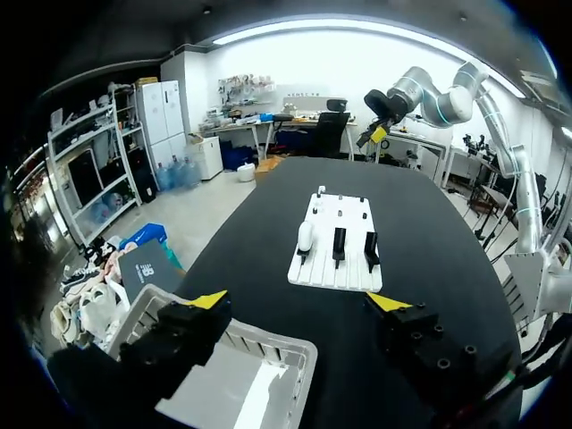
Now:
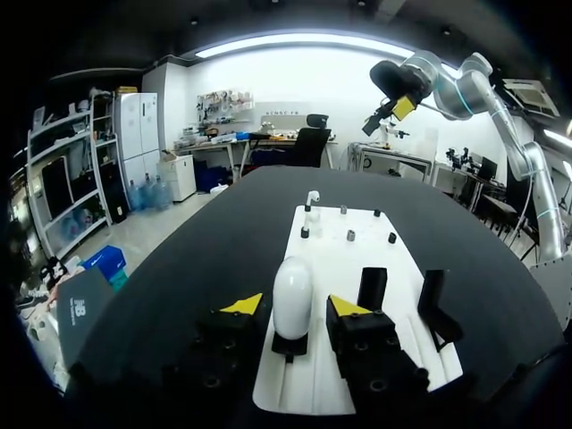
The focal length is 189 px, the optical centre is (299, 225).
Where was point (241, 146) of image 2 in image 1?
[265, 126]
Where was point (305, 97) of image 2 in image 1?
[324, 79]
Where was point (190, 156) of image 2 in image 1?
[216, 138]
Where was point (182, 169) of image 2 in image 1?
[209, 150]
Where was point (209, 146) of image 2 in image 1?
[234, 127]
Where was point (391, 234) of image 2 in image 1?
[364, 214]
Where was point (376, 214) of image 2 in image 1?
[361, 200]
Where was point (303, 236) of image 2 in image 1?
[314, 212]
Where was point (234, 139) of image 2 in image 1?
[258, 121]
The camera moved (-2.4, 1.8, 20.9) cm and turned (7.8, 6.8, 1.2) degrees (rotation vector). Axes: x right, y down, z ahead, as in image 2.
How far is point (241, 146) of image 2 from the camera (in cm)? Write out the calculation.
In image 1: (265, 126)
Lens distortion: too large to triangulate
Estimated depth ~ 278.1 cm
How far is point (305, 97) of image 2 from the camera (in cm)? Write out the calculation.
In image 1: (324, 79)
Lens distortion: too large to triangulate
Estimated depth ~ 251.0 cm
